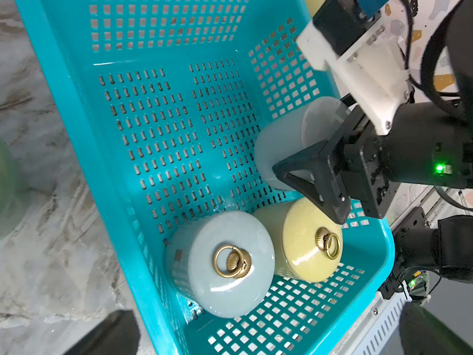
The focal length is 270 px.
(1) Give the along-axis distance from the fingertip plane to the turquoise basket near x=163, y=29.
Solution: 25.0 cm more.
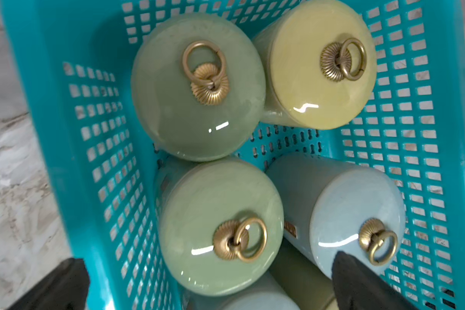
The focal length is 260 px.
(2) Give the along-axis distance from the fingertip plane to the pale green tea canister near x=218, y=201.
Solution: 5.0 cm more.
